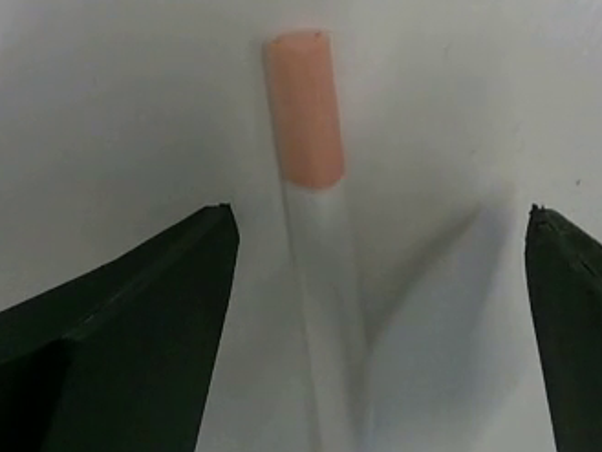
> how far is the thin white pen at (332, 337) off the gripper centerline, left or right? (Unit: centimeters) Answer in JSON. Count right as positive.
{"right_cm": -1.0}
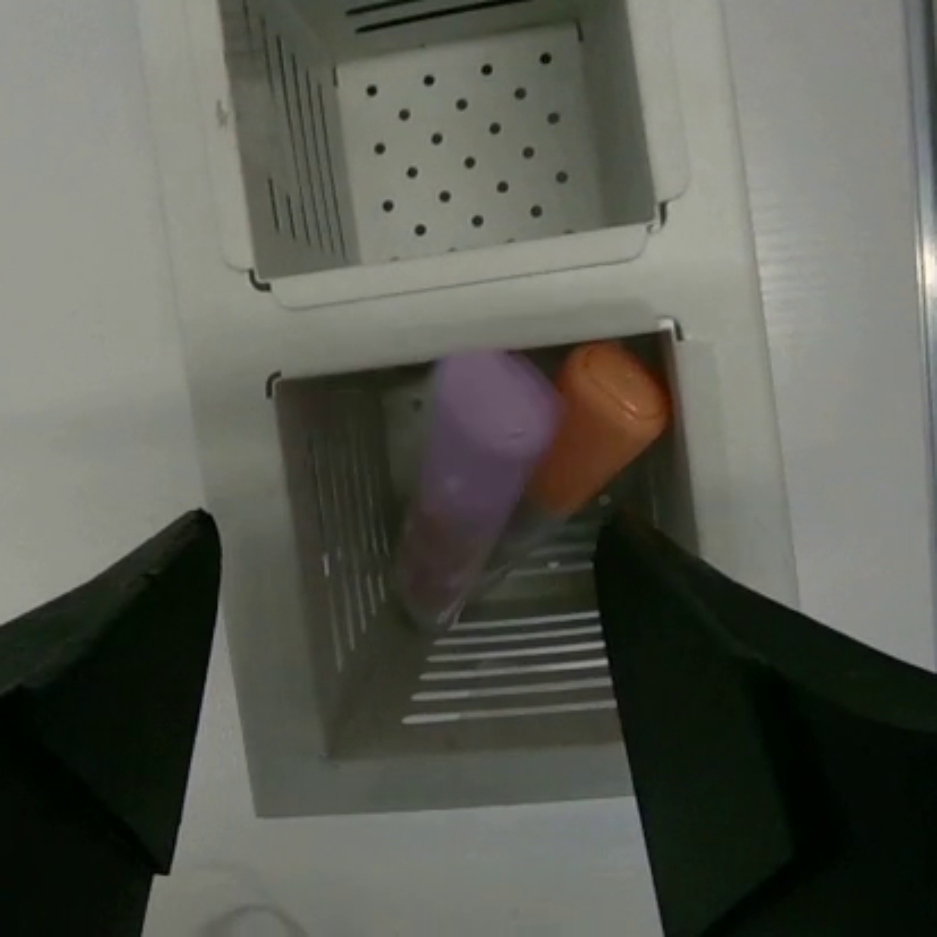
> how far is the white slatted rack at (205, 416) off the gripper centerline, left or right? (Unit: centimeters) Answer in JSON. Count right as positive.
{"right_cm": -3.8}
